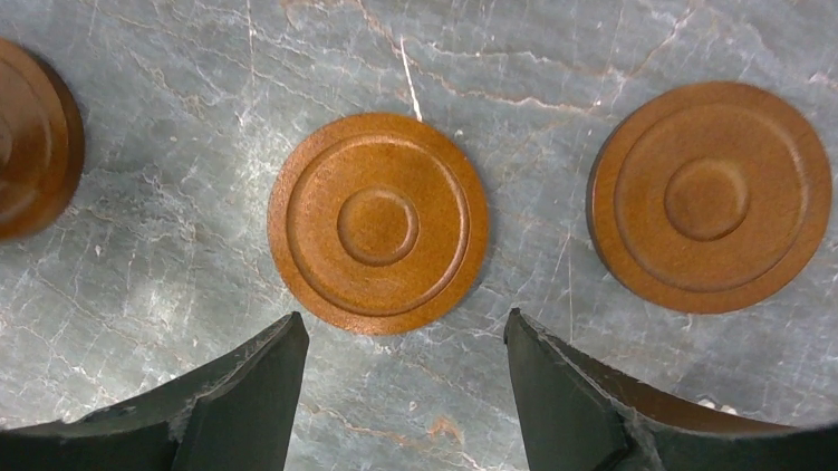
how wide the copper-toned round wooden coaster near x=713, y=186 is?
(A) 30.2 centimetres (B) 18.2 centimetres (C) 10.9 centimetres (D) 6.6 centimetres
(C) 10.9 centimetres
